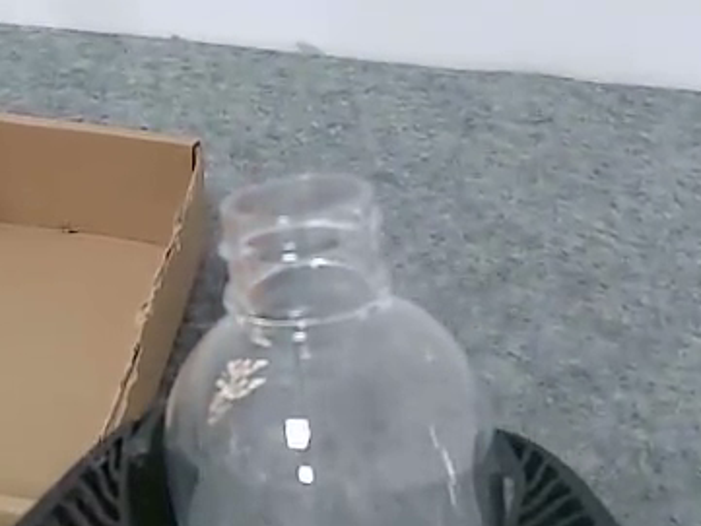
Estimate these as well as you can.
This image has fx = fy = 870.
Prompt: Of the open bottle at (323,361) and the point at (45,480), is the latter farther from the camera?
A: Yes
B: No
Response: A

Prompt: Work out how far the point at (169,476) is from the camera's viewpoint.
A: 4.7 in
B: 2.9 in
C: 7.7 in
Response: A

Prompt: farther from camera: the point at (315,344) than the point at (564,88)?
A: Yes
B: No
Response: B

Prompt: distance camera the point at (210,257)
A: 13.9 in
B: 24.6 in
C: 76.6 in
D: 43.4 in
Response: A

